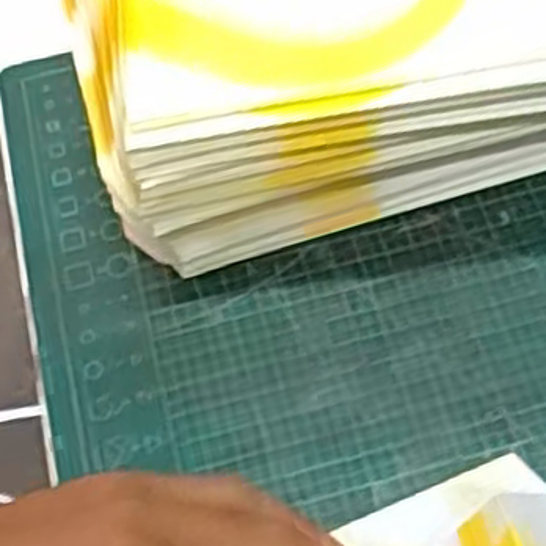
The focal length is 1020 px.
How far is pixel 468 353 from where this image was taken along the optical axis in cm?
35.9

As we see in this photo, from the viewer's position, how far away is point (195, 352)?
0.366 m

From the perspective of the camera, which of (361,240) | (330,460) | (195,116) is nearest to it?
(195,116)

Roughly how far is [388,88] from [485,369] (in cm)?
11.2

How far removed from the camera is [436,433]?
13.65 inches

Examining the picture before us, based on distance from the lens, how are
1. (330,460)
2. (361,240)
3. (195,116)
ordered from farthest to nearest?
(361,240)
(330,460)
(195,116)

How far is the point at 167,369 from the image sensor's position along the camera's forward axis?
36.3cm

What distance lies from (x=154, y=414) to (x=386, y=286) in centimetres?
9.5

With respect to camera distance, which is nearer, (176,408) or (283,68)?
(283,68)

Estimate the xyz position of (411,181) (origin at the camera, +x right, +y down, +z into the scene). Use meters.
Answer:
(0.051, -0.034, 0.372)

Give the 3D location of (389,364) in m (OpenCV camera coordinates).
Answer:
(0.041, 0.032, 0.359)

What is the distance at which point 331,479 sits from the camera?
341 millimetres

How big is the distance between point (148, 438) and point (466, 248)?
0.134 meters

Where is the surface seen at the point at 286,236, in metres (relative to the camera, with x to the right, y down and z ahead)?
(0.005, -0.014, 0.374)

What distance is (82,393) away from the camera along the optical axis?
0.362m

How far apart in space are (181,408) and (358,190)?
0.100 metres

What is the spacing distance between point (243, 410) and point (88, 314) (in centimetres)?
6.9

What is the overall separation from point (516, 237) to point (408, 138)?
76 millimetres

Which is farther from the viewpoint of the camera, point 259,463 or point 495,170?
point 495,170

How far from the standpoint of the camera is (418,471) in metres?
0.340

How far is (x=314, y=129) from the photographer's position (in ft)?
1.019

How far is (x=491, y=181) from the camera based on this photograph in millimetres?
385
